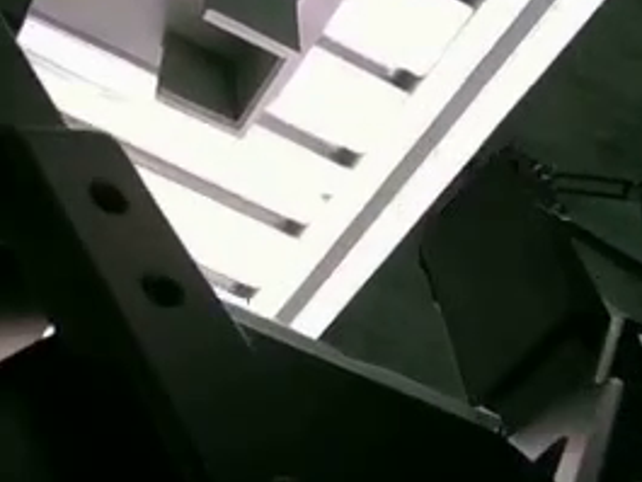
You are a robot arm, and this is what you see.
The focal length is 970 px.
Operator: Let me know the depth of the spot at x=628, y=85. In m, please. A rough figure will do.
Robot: I'd estimate 1.34 meters.
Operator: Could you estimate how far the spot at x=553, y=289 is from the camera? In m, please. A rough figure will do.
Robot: Roughly 0.13 meters from the viewpoint.
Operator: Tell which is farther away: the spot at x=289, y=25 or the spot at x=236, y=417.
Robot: I think the spot at x=289, y=25.
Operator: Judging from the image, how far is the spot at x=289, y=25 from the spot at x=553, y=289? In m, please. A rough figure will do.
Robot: Around 0.19 meters, point to point.
